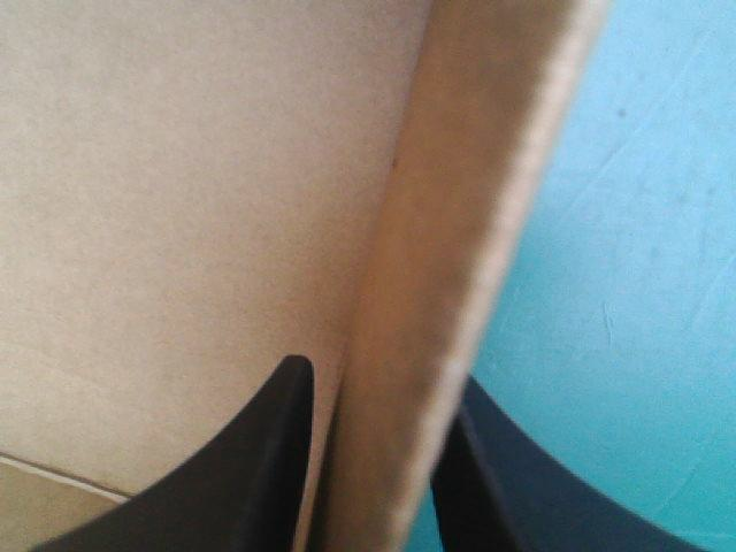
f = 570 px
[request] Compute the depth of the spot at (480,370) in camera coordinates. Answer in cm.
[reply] 16.8 centimetres
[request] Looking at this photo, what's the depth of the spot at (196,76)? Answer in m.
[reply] 0.146 metres
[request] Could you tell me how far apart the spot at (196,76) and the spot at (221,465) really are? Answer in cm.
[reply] 10.3 centimetres
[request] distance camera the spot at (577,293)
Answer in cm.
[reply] 15.8 centimetres
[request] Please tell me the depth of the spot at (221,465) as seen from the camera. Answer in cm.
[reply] 7.8 centimetres
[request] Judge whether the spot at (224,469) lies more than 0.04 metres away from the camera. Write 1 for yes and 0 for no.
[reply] 1
